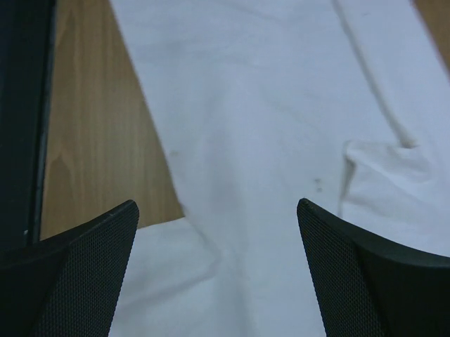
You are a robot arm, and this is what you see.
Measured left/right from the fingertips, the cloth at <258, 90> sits 4.7cm to the right.
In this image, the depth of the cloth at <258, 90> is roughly 34.3cm.
